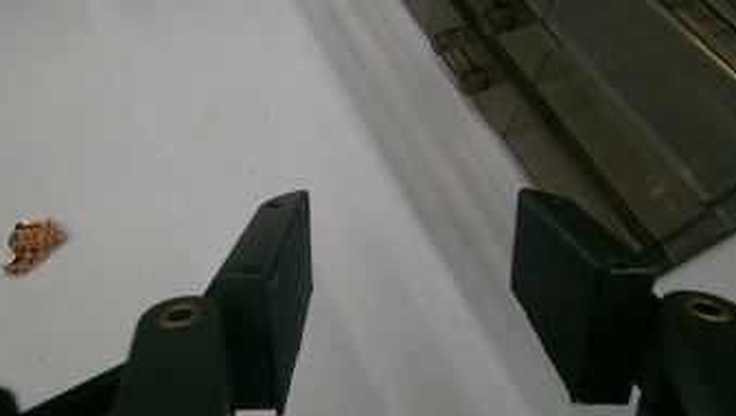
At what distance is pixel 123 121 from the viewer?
0.214 m

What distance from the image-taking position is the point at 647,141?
140 millimetres

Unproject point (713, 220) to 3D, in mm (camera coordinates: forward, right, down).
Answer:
(129, 95, 3)

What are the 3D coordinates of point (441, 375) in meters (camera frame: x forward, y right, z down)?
(0.169, 0.026, 0.059)

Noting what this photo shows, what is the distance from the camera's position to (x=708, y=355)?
0.057 metres

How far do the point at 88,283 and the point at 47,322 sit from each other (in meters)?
0.018

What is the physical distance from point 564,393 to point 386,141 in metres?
0.121

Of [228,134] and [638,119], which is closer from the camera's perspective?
[638,119]

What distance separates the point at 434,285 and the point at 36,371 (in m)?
0.144

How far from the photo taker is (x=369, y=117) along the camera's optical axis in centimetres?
21.9

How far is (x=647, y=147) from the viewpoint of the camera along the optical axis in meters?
0.141

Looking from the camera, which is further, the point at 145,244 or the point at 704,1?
the point at 145,244

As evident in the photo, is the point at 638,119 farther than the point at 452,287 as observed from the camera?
No

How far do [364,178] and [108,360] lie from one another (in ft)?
0.384

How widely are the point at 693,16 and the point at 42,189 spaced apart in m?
0.235

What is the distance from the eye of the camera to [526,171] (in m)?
0.200

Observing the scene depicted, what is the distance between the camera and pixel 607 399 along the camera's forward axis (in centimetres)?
7.5

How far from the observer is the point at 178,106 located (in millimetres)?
219

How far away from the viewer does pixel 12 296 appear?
0.179 m

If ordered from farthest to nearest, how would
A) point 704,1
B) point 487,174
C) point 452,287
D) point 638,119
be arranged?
point 487,174
point 452,287
point 638,119
point 704,1

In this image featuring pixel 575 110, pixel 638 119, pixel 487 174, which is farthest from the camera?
pixel 487 174

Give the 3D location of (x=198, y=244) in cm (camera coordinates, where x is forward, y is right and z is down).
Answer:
(18.9, -6.7, 1.4)
